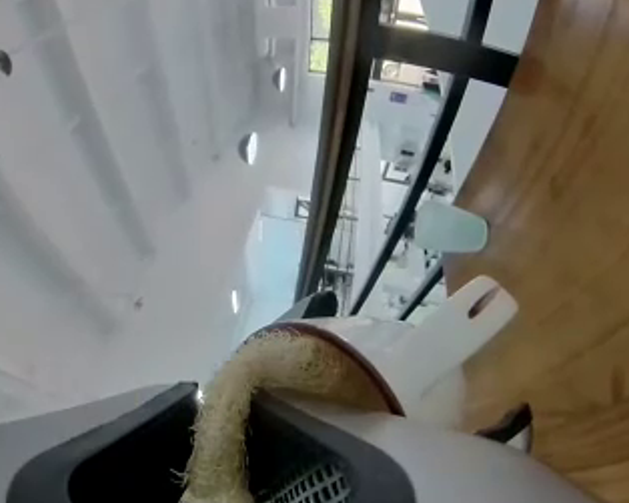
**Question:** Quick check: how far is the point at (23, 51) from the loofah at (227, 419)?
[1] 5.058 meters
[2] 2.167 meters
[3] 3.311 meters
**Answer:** 3

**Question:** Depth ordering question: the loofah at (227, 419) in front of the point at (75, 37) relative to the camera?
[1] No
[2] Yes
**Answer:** 2

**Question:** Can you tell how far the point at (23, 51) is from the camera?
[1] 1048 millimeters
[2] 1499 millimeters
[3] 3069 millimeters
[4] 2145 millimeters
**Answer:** 2

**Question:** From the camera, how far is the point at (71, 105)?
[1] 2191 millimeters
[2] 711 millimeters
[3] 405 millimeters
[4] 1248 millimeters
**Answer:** 1

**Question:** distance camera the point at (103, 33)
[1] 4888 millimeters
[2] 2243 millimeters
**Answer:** 2

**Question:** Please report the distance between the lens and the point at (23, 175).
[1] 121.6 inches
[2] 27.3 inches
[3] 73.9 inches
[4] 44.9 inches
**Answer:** 3

